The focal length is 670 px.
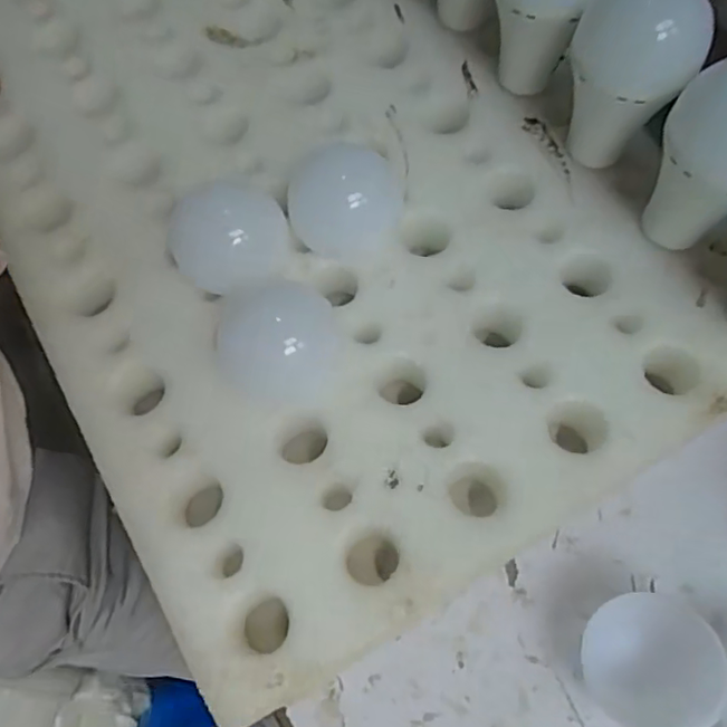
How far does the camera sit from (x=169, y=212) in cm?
39.9

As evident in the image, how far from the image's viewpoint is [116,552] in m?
0.469

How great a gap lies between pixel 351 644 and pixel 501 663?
11.0 cm

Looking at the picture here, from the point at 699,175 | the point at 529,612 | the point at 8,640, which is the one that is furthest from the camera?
the point at 8,640

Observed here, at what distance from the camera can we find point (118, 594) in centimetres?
47.0

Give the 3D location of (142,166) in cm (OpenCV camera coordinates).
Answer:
(-13.8, -12.1, 41.7)

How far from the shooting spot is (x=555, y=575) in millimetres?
380

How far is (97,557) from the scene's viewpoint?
453 millimetres

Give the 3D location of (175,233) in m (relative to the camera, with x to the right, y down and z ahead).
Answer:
(-0.110, -0.075, 0.393)

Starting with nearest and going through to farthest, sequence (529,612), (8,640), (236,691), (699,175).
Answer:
1. (236,691)
2. (699,175)
3. (529,612)
4. (8,640)

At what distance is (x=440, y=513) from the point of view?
0.320 m

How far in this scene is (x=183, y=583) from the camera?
311mm

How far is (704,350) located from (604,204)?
10.3 cm

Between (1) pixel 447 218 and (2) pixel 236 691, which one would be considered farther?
(1) pixel 447 218

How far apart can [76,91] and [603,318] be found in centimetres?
36.7

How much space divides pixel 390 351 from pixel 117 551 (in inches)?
10.32

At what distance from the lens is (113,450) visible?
0.342 m

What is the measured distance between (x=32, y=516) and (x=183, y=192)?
0.725ft

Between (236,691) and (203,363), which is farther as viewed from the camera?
(203,363)

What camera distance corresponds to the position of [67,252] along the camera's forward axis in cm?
39.6

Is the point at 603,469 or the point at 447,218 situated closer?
the point at 603,469

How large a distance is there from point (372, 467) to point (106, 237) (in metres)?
0.212

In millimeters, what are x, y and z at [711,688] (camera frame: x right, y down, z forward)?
(176, 165, 333)
